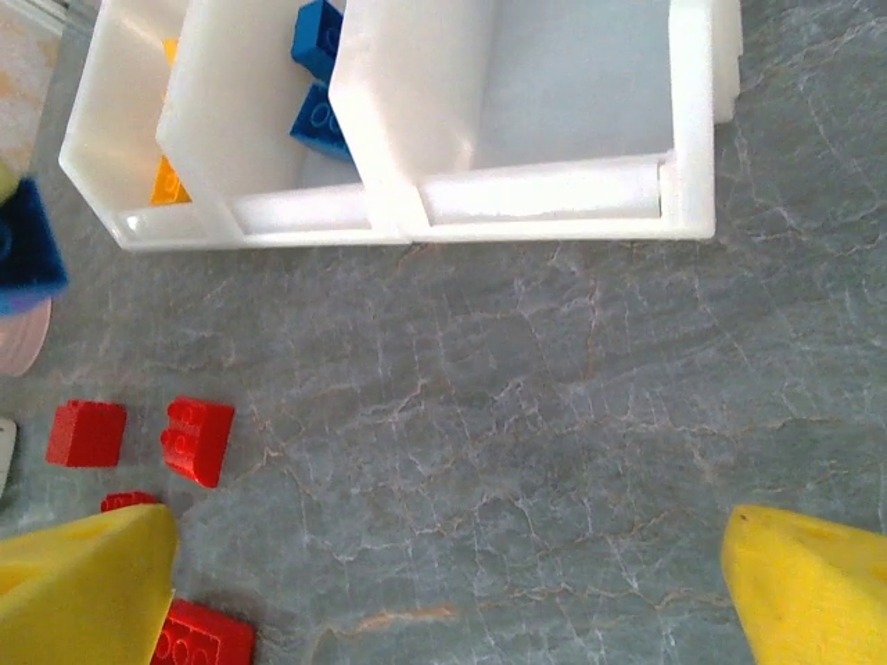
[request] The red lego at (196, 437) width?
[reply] That'd be about 1.4 inches.
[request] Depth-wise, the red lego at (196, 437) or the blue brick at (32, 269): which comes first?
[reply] Going with the blue brick.
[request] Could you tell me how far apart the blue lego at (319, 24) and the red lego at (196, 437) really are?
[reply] They're about 9.3 inches apart.
